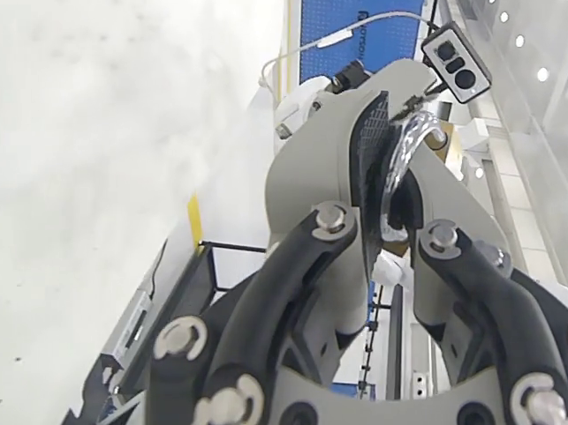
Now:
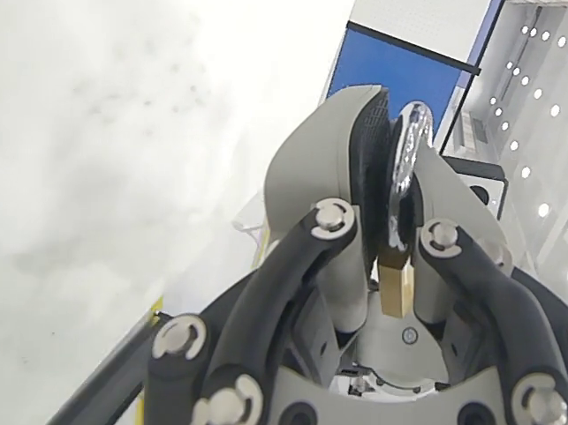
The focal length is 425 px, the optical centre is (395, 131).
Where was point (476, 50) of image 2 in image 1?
out of view
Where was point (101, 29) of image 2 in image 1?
out of view
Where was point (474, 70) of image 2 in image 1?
out of view
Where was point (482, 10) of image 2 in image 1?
out of view
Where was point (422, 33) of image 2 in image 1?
out of view
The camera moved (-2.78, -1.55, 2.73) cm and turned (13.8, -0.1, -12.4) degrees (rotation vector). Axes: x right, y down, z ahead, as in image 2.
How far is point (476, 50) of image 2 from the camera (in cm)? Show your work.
Same point in image 1: out of view, so can't triangulate
Depth by eye ≈ 304.1 cm
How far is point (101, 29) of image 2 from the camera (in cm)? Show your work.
Same point in image 1: out of view, so can't triangulate
Depth by eye ≈ 16.9 cm
